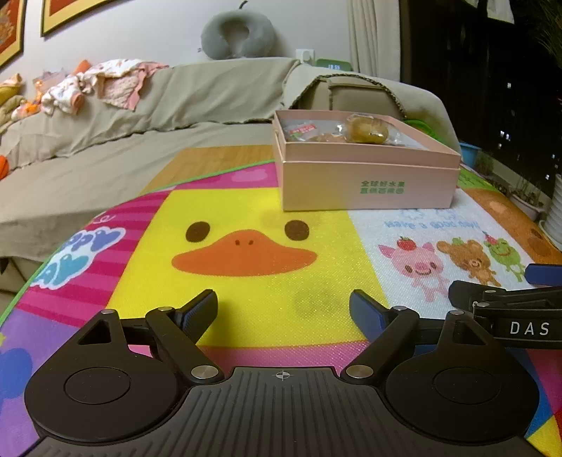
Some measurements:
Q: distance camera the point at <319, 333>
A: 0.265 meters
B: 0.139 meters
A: B
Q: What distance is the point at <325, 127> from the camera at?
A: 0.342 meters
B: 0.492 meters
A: A
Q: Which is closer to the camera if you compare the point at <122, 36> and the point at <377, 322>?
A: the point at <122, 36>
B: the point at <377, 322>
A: B
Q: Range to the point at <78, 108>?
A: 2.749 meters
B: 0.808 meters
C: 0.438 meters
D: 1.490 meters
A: B
